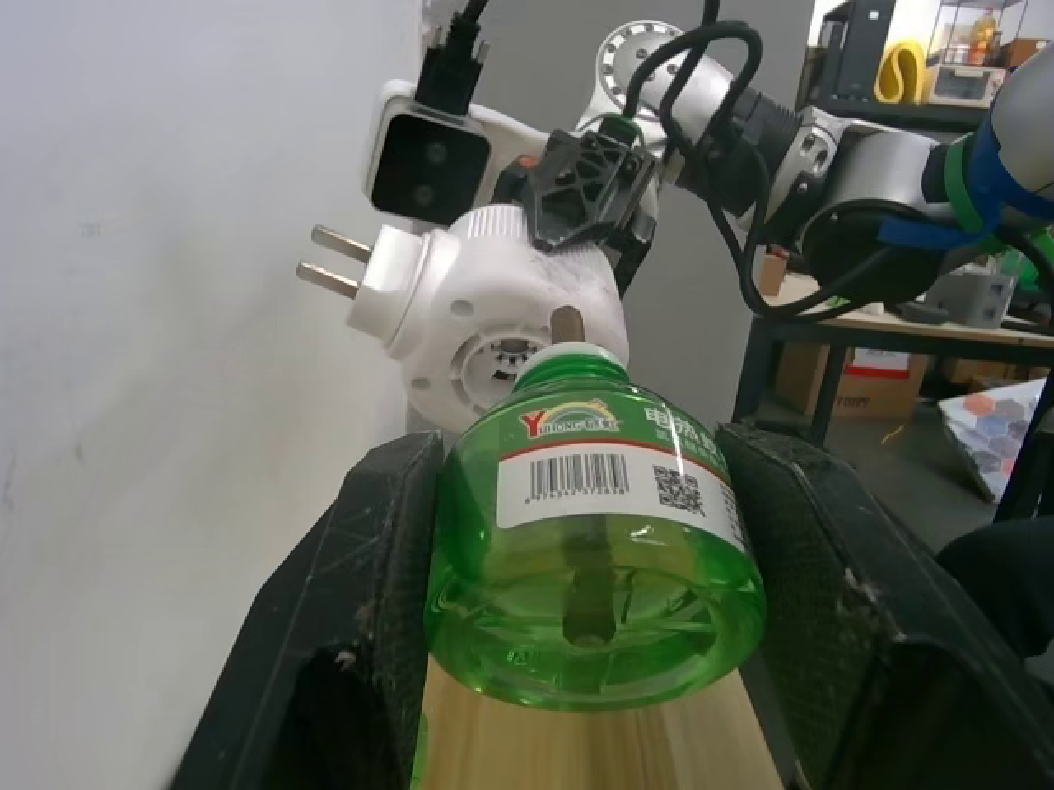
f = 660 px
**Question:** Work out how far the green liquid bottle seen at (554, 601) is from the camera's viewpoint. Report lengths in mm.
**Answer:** 74 millimetres

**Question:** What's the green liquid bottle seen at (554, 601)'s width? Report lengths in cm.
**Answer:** 3.6 centimetres

